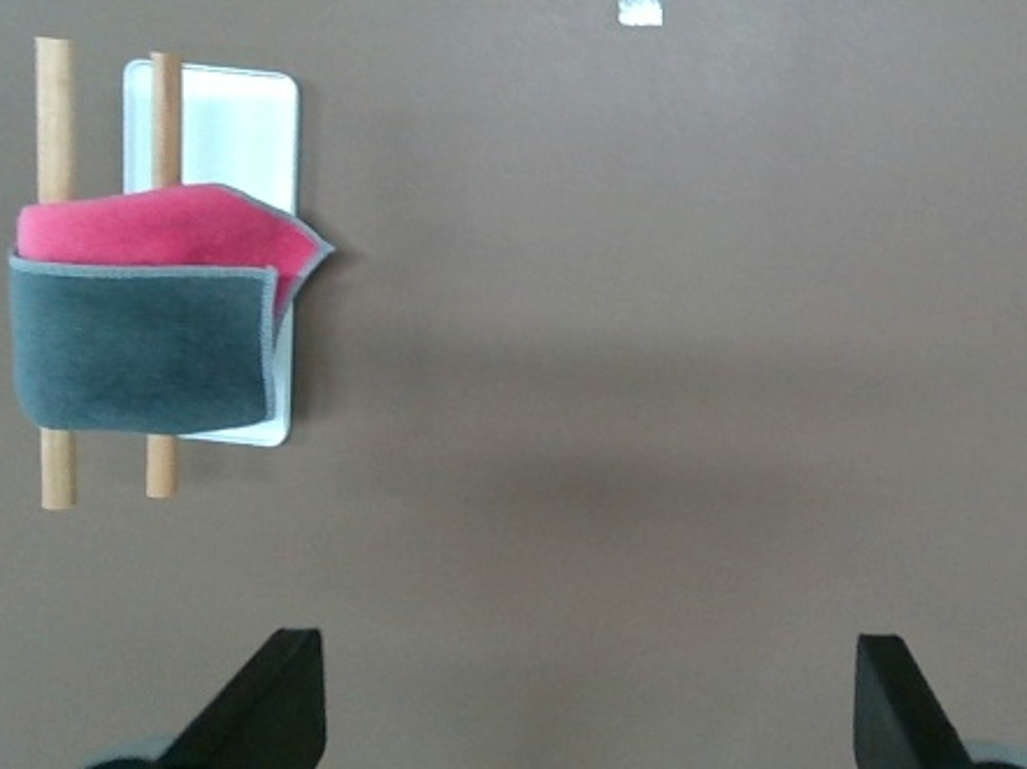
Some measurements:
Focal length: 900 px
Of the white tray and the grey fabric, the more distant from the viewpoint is the white tray.
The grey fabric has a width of 85 mm.
